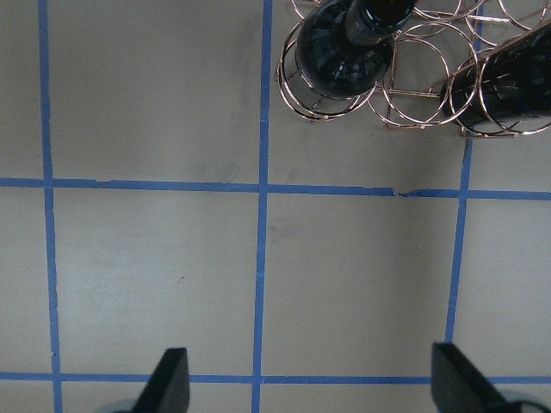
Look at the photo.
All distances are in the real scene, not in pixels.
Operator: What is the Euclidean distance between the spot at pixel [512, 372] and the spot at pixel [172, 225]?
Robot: About 46.8 centimeters
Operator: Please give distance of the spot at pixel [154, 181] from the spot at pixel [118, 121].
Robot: About 7.7 centimeters
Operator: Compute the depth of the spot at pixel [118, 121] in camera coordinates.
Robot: About 44.7 centimeters
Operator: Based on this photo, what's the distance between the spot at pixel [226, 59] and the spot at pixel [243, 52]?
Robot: About 2.0 centimeters
